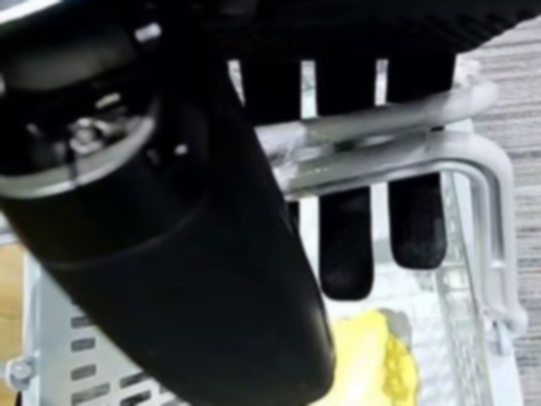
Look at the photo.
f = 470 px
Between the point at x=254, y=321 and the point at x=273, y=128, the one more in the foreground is the point at x=254, y=321.
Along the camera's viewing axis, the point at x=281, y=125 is 9.9 centimeters out.
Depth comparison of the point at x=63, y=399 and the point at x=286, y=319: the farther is the point at x=63, y=399.
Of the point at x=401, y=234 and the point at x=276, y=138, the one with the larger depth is the point at x=401, y=234.
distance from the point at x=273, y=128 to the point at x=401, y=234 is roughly 4.8 centimeters
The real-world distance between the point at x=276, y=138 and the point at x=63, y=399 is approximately 26.8 centimeters.
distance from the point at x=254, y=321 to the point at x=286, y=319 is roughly 0.6 centimeters
